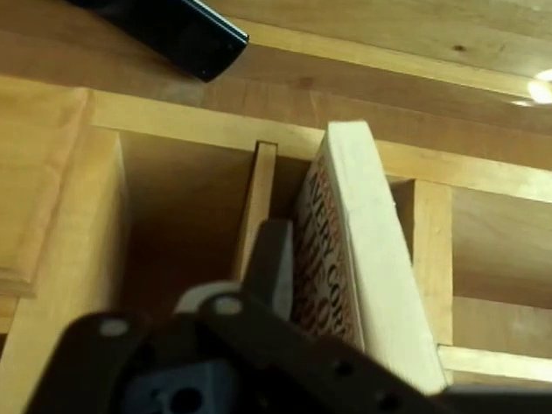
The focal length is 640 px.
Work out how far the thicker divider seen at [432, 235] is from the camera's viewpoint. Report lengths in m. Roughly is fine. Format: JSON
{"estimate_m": 0.27}

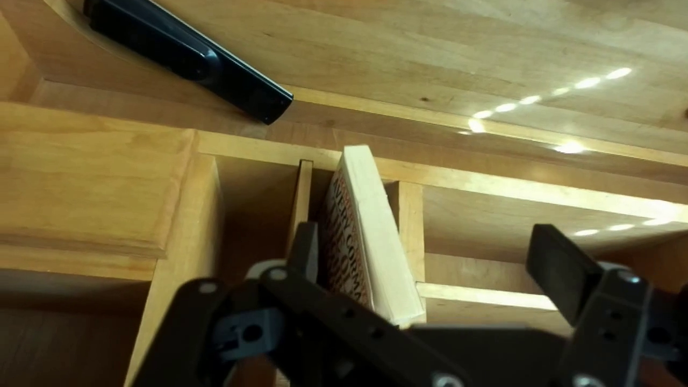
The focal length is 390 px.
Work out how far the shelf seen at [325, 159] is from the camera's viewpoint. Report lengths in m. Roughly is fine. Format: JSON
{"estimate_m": 0.28}

